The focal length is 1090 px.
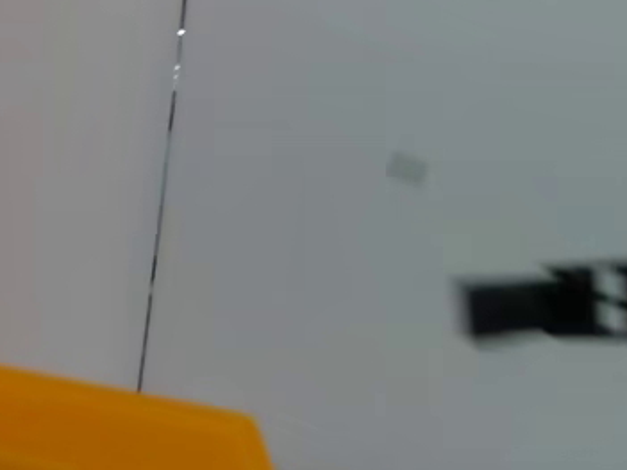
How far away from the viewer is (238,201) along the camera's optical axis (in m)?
0.867

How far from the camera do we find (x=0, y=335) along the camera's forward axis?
0.709 meters

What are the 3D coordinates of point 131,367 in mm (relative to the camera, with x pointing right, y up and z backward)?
(-145, -106, -877)

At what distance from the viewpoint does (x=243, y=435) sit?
1.633 feet

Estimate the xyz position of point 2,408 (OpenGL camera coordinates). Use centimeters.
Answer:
(-15.4, -8.6, -55.1)

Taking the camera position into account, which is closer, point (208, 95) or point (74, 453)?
point (74, 453)

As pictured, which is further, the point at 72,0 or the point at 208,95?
the point at 208,95

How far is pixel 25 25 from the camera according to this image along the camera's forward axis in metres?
0.697

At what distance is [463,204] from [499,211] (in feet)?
0.091

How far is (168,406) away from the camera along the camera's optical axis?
516 mm

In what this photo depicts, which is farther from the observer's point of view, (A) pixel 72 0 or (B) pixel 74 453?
(A) pixel 72 0

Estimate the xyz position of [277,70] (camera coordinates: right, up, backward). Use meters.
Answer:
(-0.028, 0.129, -0.860)

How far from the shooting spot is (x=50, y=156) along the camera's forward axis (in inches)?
28.99

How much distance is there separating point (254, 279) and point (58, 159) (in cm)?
19.1

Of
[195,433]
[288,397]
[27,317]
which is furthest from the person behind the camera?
[288,397]

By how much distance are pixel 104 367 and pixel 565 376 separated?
1.143ft

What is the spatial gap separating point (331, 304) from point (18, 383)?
1.102ft

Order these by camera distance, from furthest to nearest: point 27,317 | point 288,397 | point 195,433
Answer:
1. point 288,397
2. point 27,317
3. point 195,433

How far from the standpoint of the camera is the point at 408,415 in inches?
32.69

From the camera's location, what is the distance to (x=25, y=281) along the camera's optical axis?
72.7 cm

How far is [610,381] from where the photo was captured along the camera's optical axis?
79.2cm

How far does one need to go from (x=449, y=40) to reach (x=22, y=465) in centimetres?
53.8

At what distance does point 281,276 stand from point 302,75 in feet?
0.517
